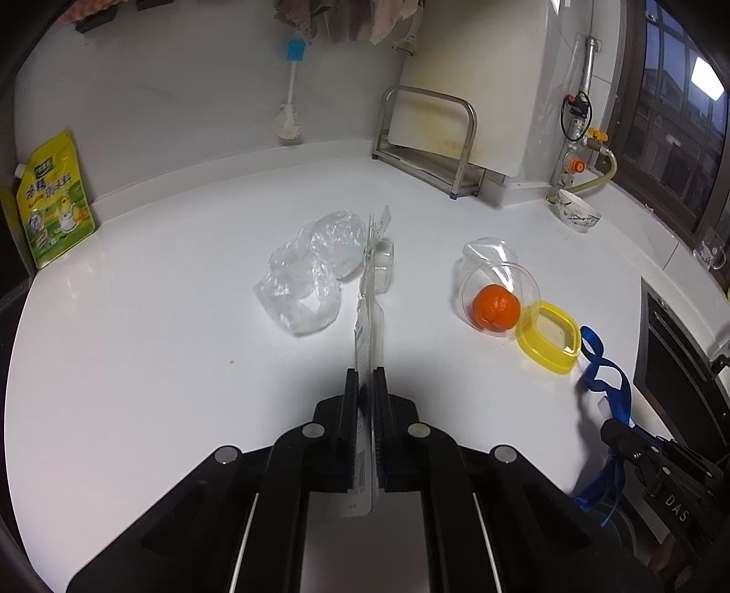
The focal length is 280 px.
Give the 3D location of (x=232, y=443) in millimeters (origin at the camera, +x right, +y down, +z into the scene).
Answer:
(-75, 78, 132)

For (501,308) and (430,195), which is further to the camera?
(430,195)

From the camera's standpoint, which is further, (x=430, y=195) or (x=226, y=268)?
(x=430, y=195)

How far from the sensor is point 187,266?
22.9 cm

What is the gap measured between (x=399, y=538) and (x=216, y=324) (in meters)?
0.186

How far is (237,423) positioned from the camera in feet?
0.463

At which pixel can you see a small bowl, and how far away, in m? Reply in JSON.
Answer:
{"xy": [578, 215], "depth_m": 0.433}

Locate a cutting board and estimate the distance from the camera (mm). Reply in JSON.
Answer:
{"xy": [433, 137], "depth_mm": 406}

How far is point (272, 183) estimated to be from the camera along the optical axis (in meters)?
0.381

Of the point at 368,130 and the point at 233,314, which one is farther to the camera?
the point at 368,130

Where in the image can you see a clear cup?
(497, 291)

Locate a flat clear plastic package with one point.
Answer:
(370,297)

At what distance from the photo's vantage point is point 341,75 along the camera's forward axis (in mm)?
365

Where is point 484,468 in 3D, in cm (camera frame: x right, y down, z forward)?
(3.3, 4.5, 6.3)

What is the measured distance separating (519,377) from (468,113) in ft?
1.209

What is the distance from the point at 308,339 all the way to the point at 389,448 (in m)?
0.131

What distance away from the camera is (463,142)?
1.193 feet

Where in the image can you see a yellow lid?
(550,338)

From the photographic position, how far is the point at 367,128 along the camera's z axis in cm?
48.4

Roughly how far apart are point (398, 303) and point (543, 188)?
1.885 ft

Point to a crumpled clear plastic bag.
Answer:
(309, 273)

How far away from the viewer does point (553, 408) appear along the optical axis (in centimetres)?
17.1

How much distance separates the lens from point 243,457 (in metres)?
0.063
